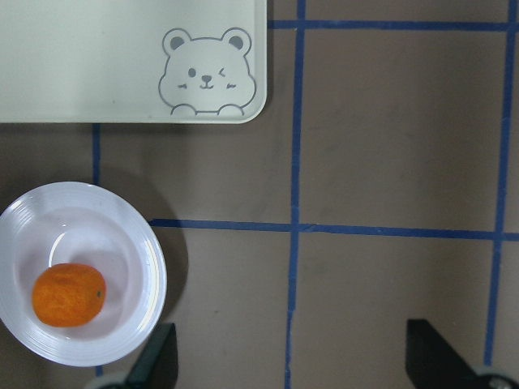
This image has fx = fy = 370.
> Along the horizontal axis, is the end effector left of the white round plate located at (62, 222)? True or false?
False.
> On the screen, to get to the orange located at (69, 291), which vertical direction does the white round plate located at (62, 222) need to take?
Down.
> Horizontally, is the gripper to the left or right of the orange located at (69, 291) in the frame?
Right.
